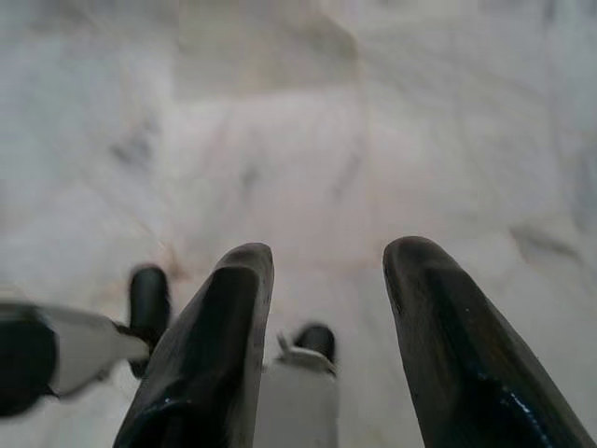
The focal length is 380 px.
the spot at pixel x=301, y=150 range from camera = 61.4 cm.
the spot at pixel x=595, y=286-the spot at pixel x=254, y=290 closer to camera = The spot at pixel x=254, y=290.
closer to viewer the spot at pixel x=241, y=30 vs the spot at pixel x=576, y=281 = The spot at pixel x=576, y=281.
distance between the spot at pixel x=254, y=290 and the spot at pixel x=301, y=150 = 55.8 cm.
the spot at pixel x=120, y=235 observed depth = 63.6 cm.
the spot at pixel x=374, y=92 distance from lens = 60.9 cm.
dist the spot at pixel x=374, y=92 to the spot at pixel x=241, y=30 = 28.0 cm.
